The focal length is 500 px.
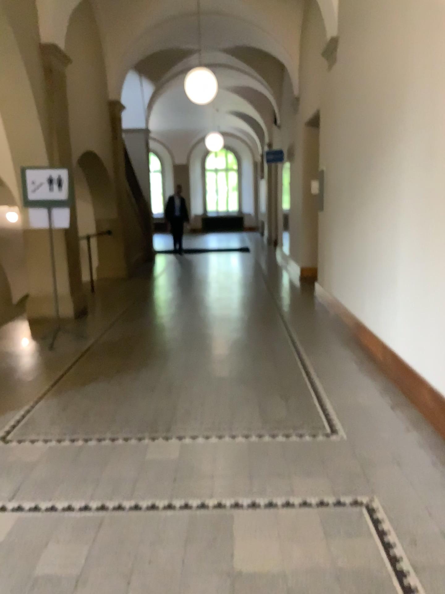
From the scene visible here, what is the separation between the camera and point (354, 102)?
496 cm

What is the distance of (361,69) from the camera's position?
15.5 ft

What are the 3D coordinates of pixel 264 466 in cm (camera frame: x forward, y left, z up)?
(283, -24, -99)

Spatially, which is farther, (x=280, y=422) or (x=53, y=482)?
(x=280, y=422)

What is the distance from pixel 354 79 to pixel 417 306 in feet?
8.60

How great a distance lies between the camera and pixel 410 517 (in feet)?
7.75

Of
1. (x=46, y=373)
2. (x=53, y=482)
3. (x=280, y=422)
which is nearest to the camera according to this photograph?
(x=53, y=482)

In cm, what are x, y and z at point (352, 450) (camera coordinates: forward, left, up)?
(303, -79, -96)

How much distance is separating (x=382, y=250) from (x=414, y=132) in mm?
1068

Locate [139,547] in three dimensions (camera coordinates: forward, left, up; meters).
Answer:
(2.16, 0.35, -1.10)

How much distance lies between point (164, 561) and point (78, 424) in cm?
155

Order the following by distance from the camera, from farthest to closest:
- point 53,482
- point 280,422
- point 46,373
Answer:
point 46,373 → point 280,422 → point 53,482

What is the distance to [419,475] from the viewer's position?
2.73m

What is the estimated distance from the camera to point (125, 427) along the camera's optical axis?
337 centimetres

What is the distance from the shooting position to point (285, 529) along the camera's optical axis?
228 cm

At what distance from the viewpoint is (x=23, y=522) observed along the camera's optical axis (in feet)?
7.72

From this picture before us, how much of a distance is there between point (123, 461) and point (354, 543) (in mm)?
1359

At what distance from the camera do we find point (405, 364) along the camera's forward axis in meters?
3.70

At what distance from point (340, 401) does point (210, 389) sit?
1.02 m

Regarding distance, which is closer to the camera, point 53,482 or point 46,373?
point 53,482

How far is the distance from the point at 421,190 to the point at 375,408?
156 cm

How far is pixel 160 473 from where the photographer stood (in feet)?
9.08
